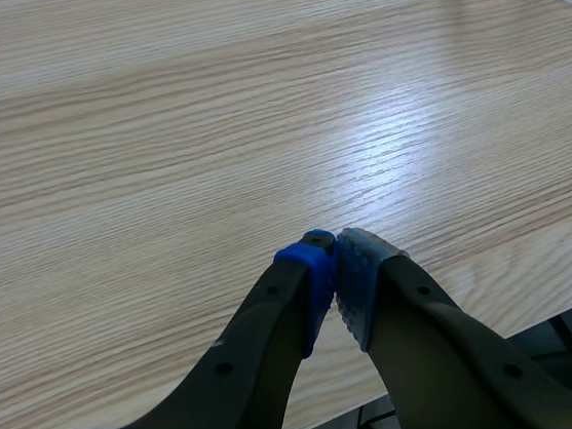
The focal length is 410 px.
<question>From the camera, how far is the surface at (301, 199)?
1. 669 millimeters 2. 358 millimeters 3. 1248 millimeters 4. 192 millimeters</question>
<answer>4.</answer>
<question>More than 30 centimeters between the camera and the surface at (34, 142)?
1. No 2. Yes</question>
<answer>1.</answer>
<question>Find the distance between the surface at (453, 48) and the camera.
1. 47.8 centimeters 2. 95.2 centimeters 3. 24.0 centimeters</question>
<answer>3.</answer>
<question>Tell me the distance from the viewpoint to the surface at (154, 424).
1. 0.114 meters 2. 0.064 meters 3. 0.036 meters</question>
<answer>2.</answer>
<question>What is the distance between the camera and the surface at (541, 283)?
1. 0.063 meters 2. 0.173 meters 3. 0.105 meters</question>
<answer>2.</answer>
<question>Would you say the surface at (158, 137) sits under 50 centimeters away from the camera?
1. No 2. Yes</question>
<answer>2.</answer>
